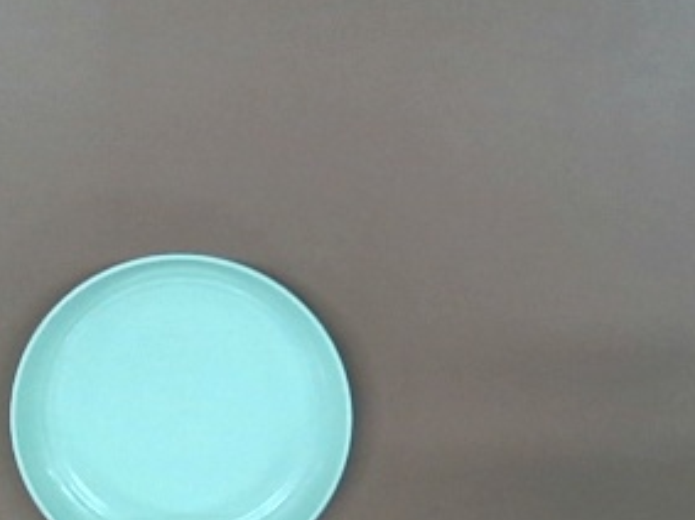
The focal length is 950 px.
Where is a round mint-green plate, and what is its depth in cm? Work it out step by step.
Location: (182, 420)
Edges: (11, 418), (352, 418)
Apparent size = 352 - 11 = 341 px
Actual size ~ 20.0 cm
Depth = focal length * actual size / apparent size = 950 * 20.0 / 341 = 55.7 cm
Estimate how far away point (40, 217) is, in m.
0.56
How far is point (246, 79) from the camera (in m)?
0.55
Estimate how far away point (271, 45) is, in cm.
54.4
